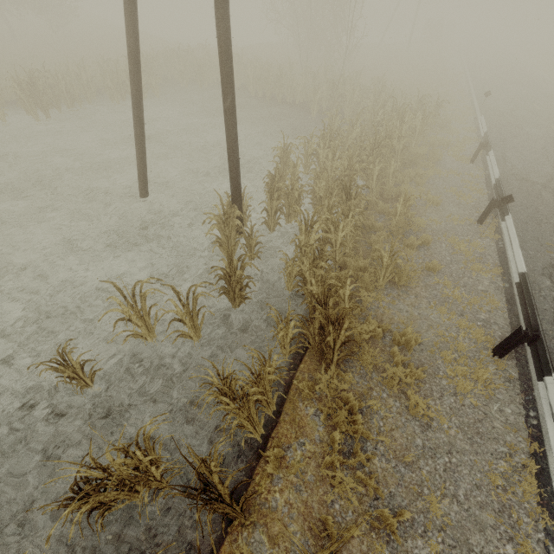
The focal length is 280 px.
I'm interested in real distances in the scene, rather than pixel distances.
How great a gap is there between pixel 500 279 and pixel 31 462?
33.2 ft

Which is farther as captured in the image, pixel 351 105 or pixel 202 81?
pixel 202 81

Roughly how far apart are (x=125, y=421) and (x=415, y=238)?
303 inches

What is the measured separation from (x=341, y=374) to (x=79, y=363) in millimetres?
4394

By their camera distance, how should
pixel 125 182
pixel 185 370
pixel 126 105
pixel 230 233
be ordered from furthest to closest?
pixel 126 105
pixel 125 182
pixel 230 233
pixel 185 370

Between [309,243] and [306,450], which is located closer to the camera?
[306,450]

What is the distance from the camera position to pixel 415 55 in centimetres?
3167

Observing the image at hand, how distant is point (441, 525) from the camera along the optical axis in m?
3.67

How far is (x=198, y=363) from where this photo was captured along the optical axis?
538cm

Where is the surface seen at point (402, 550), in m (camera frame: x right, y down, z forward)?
(1.58, 3.45, 3.49)

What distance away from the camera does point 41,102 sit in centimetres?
1324

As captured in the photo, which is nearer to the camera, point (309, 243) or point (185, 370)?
point (185, 370)

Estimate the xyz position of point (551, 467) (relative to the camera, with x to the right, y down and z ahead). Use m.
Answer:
(4.04, 2.79, 4.07)

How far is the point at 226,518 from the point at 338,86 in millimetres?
18116

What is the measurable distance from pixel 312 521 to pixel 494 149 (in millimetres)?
16042

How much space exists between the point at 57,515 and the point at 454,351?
6988 mm

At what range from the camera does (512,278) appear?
685 centimetres

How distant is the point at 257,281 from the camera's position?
6961 millimetres

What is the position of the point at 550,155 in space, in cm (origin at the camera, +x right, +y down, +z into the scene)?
(1215, -541, 1232)

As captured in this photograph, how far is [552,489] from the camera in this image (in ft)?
12.8

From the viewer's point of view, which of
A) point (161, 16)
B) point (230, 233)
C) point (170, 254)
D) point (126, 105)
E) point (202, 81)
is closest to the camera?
point (230, 233)

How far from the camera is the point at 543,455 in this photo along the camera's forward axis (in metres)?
4.19
